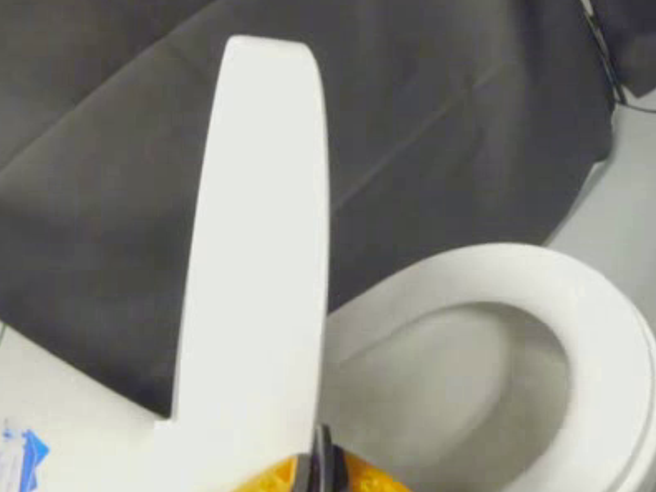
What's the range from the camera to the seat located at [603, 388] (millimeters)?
~283mm
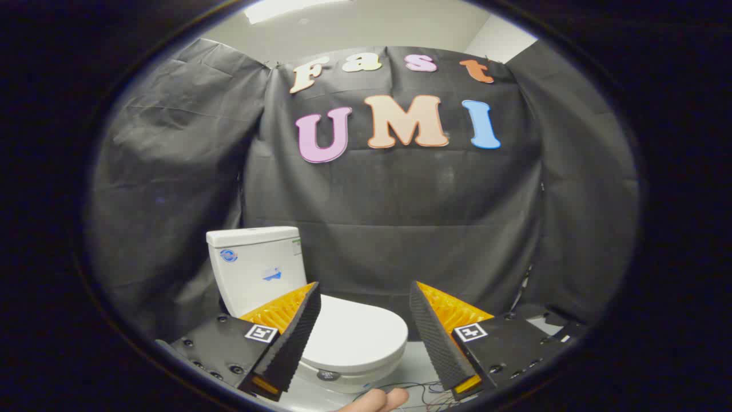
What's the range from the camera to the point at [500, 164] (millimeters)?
~649mm
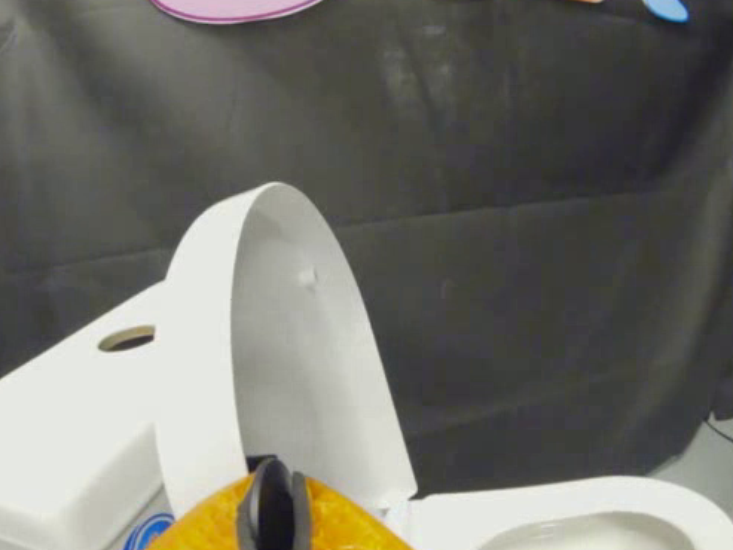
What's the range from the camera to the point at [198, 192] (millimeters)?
~538mm
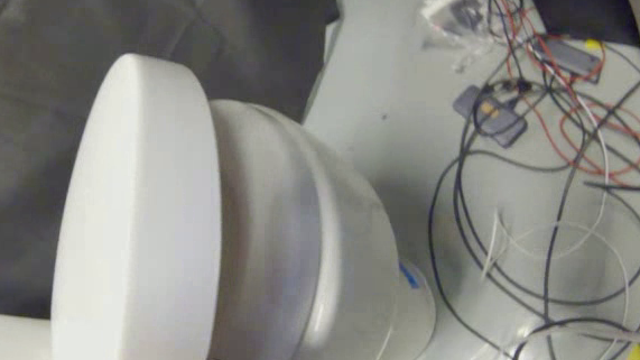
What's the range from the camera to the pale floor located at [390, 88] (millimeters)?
~636mm
